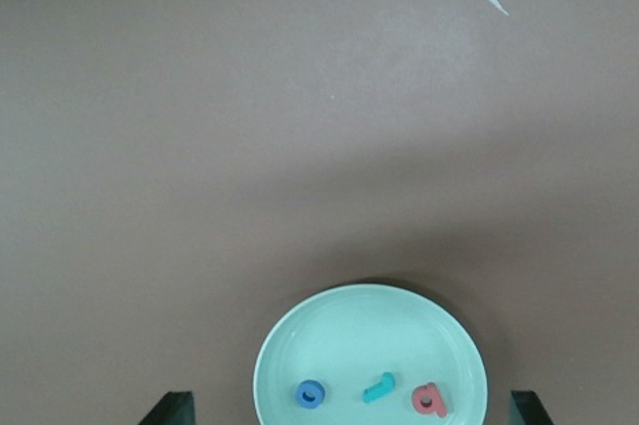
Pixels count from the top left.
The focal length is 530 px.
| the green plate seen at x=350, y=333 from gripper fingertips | 12 inches |
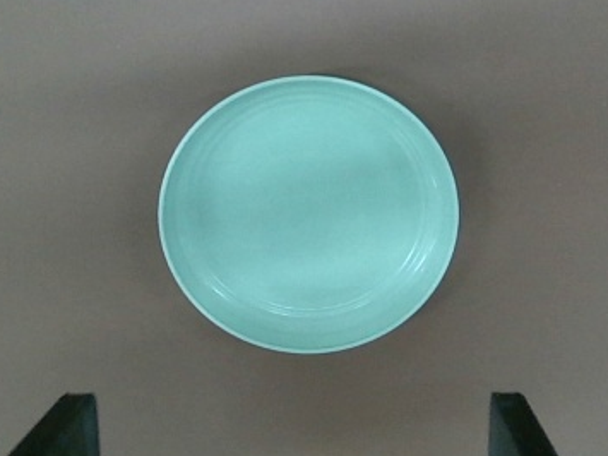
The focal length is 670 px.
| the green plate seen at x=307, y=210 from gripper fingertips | 12 inches |
